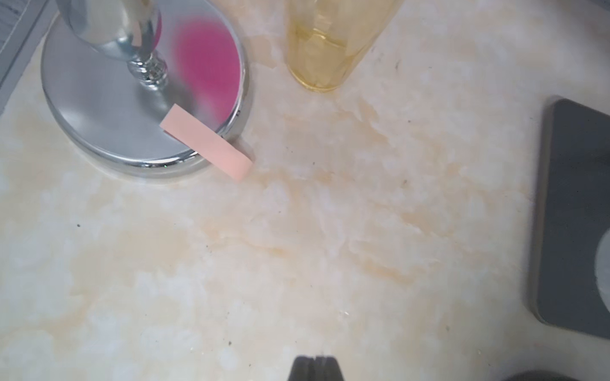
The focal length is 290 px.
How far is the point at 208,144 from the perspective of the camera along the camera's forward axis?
0.705 ft

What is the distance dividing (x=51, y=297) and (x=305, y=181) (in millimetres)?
198

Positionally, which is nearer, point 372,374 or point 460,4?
point 372,374

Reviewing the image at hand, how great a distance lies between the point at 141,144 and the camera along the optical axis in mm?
207

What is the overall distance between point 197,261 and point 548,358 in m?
0.318

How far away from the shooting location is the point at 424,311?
0.245 meters

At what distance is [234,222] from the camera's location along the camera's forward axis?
228 mm

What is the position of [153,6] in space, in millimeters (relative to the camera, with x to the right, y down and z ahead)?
(-79, -90, 151)

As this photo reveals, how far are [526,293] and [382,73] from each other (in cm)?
23.0

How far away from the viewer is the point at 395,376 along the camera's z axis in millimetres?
233

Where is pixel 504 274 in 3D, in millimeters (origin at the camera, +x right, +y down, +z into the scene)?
(181, 72, 262)

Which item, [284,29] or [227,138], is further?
[284,29]

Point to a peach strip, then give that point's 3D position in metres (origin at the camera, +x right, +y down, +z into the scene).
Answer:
(206, 142), at (-0.073, -0.033, 0.215)

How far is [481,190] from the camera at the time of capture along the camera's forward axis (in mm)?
270

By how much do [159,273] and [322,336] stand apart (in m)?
0.134

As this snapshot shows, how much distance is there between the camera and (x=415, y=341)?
240 millimetres

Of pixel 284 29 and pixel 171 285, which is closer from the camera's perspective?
pixel 171 285

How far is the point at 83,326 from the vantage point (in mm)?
199
